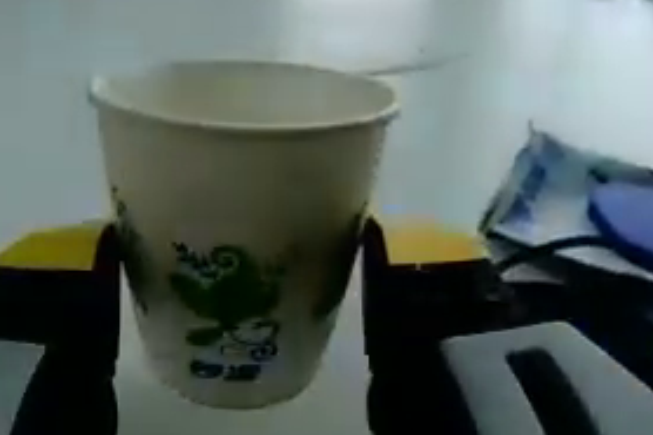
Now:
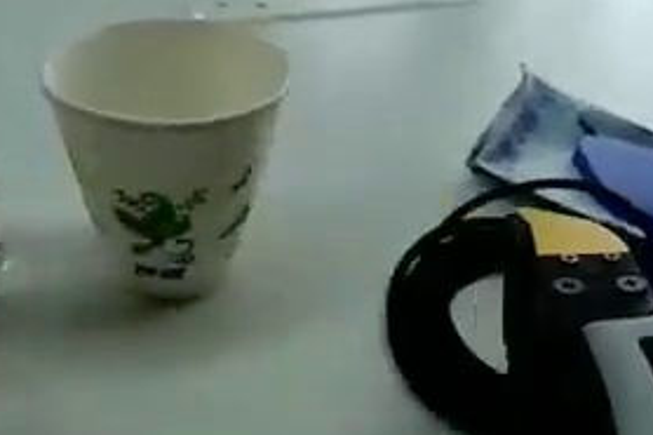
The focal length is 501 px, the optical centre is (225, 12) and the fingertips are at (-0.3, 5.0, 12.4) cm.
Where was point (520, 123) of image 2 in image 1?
[531, 182]
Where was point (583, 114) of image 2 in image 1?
[595, 165]
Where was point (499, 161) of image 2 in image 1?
[513, 223]
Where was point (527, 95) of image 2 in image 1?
[535, 152]
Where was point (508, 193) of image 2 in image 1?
[529, 257]
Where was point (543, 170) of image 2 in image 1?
[560, 228]
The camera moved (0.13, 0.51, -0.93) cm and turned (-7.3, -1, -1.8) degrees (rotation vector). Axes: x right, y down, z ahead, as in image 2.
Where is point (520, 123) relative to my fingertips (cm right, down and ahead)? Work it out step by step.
In image 1: (531, 182)
Lens distortion: too large to triangulate
Estimated depth ≈ 23.0 cm
Right of the camera ≈ 15.8 cm
Down from the camera ≈ 5.9 cm
Offset = (right, down, depth) - fingertips = (15.8, 5.9, 23.0) - (-0.3, 5.0, 12.4) = (16.1, 0.9, 10.6) cm
Between the fingers? no
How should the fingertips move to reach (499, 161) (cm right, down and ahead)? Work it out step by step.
In image 1: (513, 223)
Lens distortion: too large to triangulate
Estimated depth ≈ 21.2 cm
Right of the camera ≈ 13.4 cm
Down from the camera ≈ 7.3 cm
Offset = (right, down, depth) - fingertips = (13.4, 7.3, 21.2) - (-0.3, 5.0, 12.4) = (13.7, 2.3, 8.8) cm
Between the fingers? no
